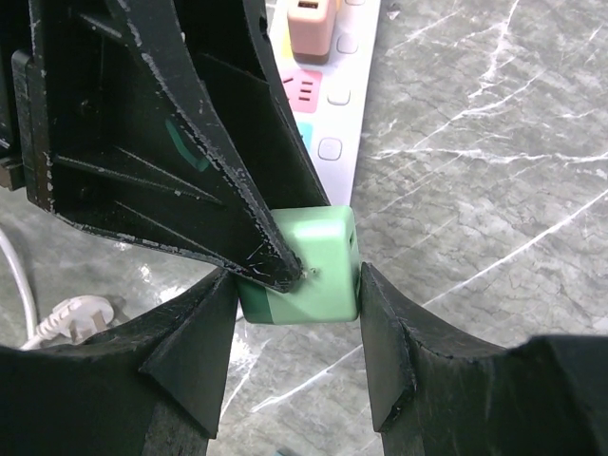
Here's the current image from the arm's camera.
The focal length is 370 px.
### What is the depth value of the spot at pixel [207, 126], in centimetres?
10.0 cm.

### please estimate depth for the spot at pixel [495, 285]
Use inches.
10.2 in.

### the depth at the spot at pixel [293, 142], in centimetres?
13.8 cm.

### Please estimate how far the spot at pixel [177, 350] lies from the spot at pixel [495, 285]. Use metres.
0.239 m.

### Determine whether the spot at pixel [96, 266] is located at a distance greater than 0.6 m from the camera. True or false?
False.

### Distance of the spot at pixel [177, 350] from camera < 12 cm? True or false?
True.

